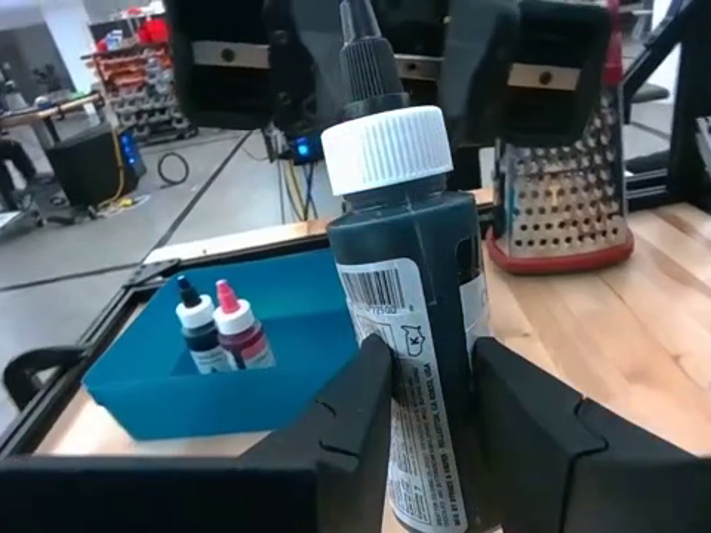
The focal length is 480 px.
**Question:** How far is the spot at (205, 199) from where the picture was taken? Give it in inches. Roughly is fine. Format: JSON
**Answer:** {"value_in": 155}

**Question:** What distance separates the spot at (205, 199) from the dark bottle at (409, 310)? Give it in inches. Roughly is fine. Format: JSON
**Answer:** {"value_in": 160}

**Question:** Which of the spot at (341, 163) or the spot at (18, 132) is the shorter distance from the camera? Format: JSON
**Answer:** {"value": "spot at (341, 163)"}

**Question:** Find the depth of the dark bottle at (409, 310). Give it in inches. Roughly is fine. Format: JSON
**Answer:** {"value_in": 4}

**Question:** Measure the spot at (200, 95) to the spot at (584, 444), straight line. Give it in inches. Roughly is fine. Format: JSON
**Answer:** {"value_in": 8}

**Question:** the depth at the spot at (680, 96)? Give it in inches. Roughly is fine. Format: JSON
**Answer:** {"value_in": 21}

**Question:** Please tell me the depth of the spot at (584, 444) as seen from the camera. Give it in inches. Roughly is fine. Format: JSON
**Answer:** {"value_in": 2}

**Question:** Which is more close to camera, the spot at (91, 34) or the spot at (200, 95)? Format: JSON
**Answer:** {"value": "spot at (200, 95)"}

